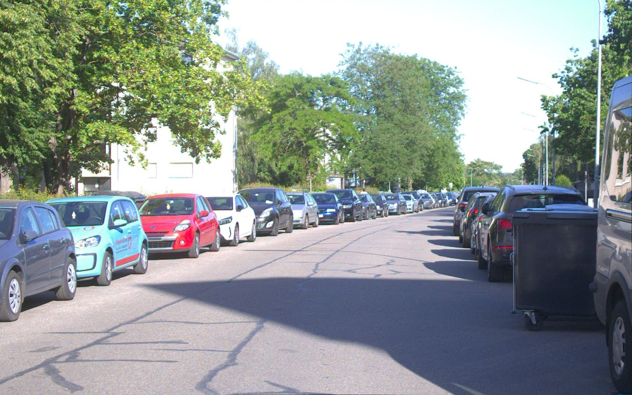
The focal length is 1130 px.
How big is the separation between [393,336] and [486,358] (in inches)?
63.8

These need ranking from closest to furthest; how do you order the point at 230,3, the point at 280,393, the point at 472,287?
1. the point at 280,393
2. the point at 472,287
3. the point at 230,3

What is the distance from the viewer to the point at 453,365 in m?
10.0

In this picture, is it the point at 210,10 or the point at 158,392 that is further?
the point at 210,10

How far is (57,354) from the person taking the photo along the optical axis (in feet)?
35.4

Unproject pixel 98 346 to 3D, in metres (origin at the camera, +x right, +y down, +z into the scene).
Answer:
(-2.15, 1.52, 11.26)

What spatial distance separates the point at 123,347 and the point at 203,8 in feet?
132

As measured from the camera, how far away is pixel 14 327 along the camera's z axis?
13065 millimetres

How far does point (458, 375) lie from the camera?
31.2 ft

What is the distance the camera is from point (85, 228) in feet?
61.0

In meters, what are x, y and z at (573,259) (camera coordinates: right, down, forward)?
(2.76, 0.70, 12.00)

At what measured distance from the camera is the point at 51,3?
37.5m

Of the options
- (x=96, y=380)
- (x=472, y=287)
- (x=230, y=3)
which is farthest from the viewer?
(x=230, y=3)

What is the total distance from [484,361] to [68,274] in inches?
282

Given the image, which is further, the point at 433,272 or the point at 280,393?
the point at 433,272

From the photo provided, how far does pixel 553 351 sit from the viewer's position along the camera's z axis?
11.0 metres

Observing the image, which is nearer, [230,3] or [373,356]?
[373,356]

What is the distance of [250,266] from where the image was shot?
22.8 meters

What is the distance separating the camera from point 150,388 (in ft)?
28.5

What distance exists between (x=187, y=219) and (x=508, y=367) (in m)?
16.4

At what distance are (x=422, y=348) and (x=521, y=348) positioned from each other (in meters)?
1.01

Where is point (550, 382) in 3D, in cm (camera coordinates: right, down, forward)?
(192, 153, 919)

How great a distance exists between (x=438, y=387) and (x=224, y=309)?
19.8 feet
